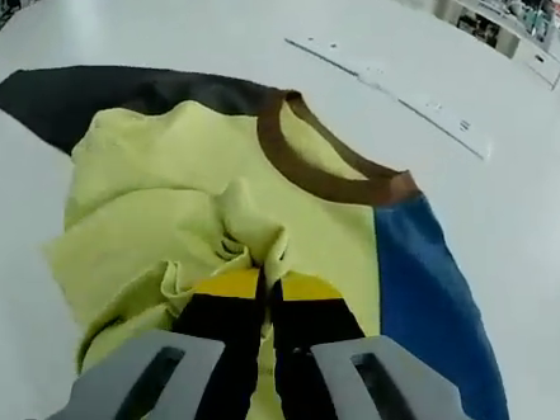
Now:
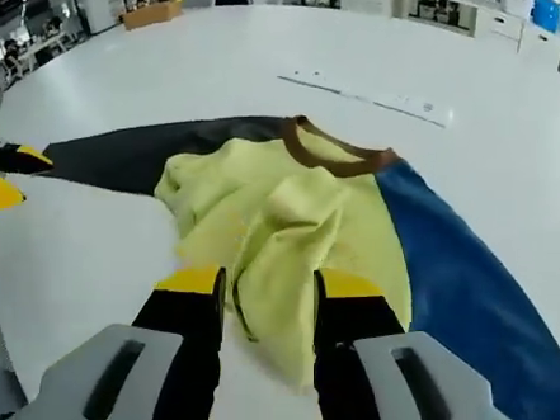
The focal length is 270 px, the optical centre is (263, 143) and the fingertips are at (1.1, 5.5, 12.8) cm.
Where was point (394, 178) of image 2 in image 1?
[401, 220]
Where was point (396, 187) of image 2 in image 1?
[401, 236]
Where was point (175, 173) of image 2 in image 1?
[96, 132]
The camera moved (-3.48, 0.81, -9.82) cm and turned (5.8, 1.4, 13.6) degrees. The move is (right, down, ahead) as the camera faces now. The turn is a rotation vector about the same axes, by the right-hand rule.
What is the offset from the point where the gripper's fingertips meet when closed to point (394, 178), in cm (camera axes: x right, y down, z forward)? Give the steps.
Match in image 1: (401, 220)
Lens distortion: noticeable, but triangulation still works here
Corrected for the turn = (401, 220) rotated by (-5.8, -1.4, -13.6) degrees = (414, 214)
Parallax in y = 214 - 178 = 36 px
Pixels from centre = 214 - 143 = 71 px
Depth = (focal length × move down - pixels from centre × move ahead) / parallax = (270 × 0.81 - 71 × (-9.82)) / 36 = (218.7 - (-697.22)) / 36 = 915.92 / 36 = 25.4 cm
Right of the camera ≈ 13.5 cm
Down from the camera ≈ 3.6 cm
From the fingertips = (right, down, depth) - fingertips = (13.5, 3.6, 25.4) - (1.1, 5.5, 12.8) = (12.4, -1.9, 12.6) cm
Between the fingers? no
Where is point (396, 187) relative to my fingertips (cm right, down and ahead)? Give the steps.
Match in image 1: (401, 236)
Lens distortion: noticeable, but triangulation still works here
Corrected for the turn = (401, 236) rotated by (-5.8, -1.4, -13.6) degrees = (419, 230)
Parallax in y = 230 - 187 = 43 px
Pixels from centre = 230 - 143 = 87 px
Depth = (focal length × move down - pixels from centre × move ahead) / parallax = (270 × 0.81 - 87 × (-9.82)) / 43 = (218.7 - (-854.34)) / 43 = 1073.04 / 43 = 25.0 cm
Right of the camera ≈ 13.7 cm
Down from the camera ≈ 4.4 cm
From the fingertips = (right, down, depth) - fingertips = (13.7, 4.4, 25.0) - (1.1, 5.5, 12.8) = (12.6, -1.1, 12.2) cm
Between the fingers? no
